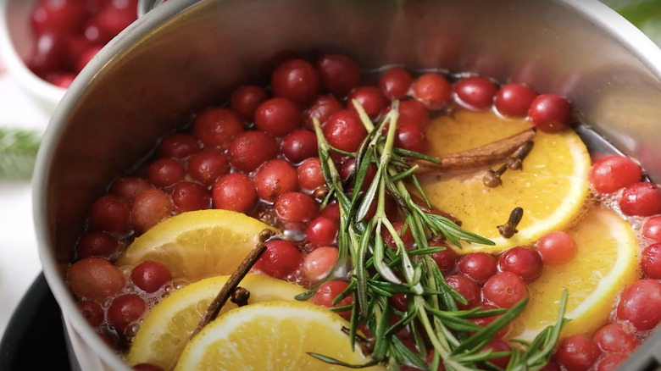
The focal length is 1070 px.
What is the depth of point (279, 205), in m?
0.391
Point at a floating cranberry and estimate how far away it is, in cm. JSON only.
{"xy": [95, 279], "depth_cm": 36.7}
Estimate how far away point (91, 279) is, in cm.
36.7
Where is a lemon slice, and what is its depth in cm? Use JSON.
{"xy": [522, 188], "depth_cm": 39.8}
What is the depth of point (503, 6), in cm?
41.5
